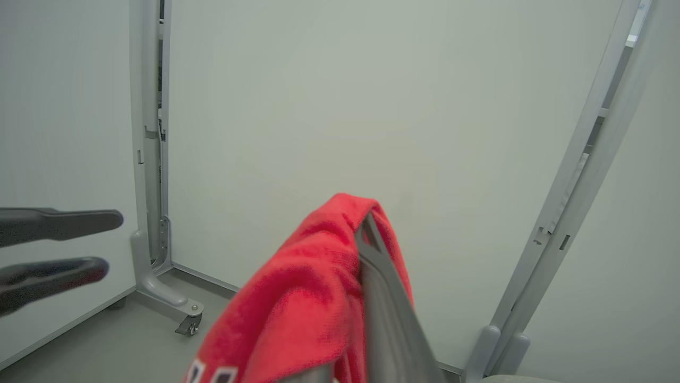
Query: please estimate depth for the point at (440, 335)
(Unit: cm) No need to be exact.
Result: The camera is 67 cm from the point at (440, 335).
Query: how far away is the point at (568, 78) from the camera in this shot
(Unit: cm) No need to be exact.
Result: Maybe 46 cm.
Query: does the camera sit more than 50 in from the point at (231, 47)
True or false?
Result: False
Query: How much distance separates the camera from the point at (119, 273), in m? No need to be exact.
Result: I'd say 0.68 m.
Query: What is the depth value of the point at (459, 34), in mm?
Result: 485 mm.
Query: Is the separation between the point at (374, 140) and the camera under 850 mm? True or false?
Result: True
